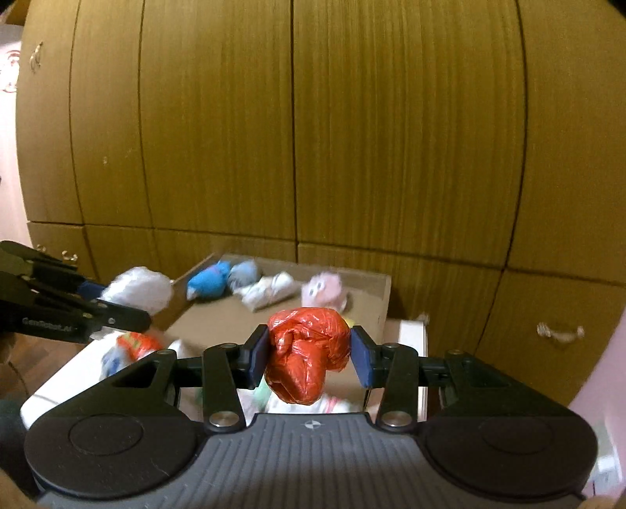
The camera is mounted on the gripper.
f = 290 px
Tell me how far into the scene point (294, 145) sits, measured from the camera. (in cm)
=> Roughly 38.4 centimeters from the viewpoint.
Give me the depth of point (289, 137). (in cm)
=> Roughly 38.1 centimeters.
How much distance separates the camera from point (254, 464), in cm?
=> It's roughly 4.4 centimeters from the lens.
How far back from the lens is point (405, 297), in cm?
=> Point (405, 297) sits about 41.9 centimeters away.
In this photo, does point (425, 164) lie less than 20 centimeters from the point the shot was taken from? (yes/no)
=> no
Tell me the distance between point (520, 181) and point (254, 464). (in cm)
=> Around 40.4 centimeters, point to point.
